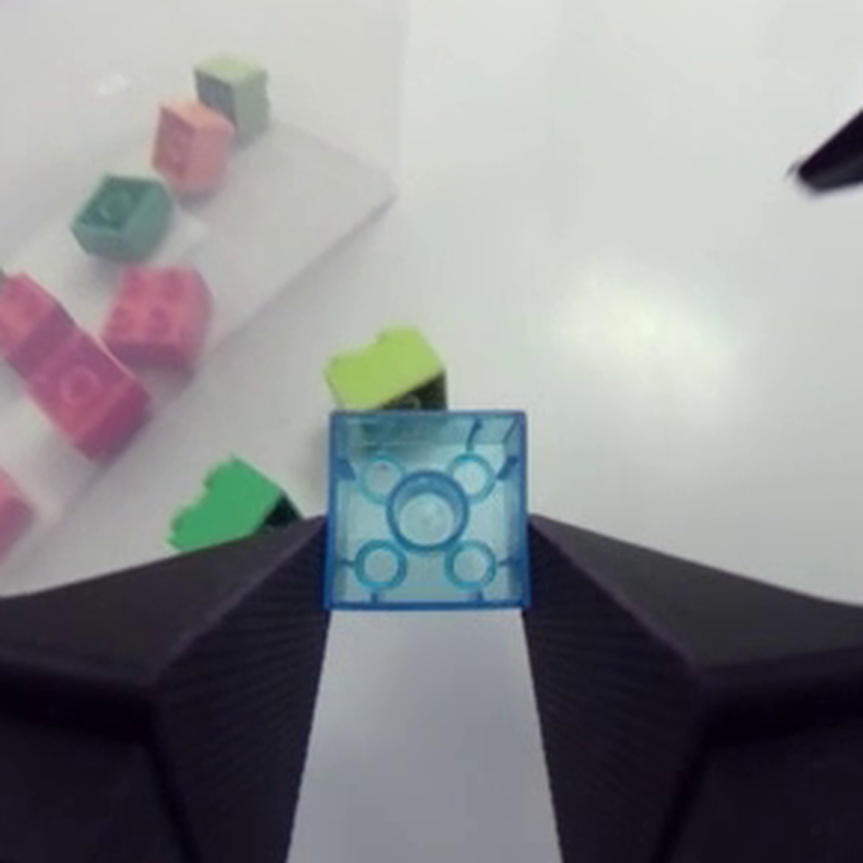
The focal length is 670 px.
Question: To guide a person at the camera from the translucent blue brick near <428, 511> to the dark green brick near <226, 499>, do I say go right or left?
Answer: left

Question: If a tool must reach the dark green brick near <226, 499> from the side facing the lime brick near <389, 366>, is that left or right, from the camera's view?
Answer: right

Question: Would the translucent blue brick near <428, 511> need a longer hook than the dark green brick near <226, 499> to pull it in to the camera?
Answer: no

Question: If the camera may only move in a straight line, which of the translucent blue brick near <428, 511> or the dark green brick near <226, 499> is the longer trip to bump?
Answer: the dark green brick

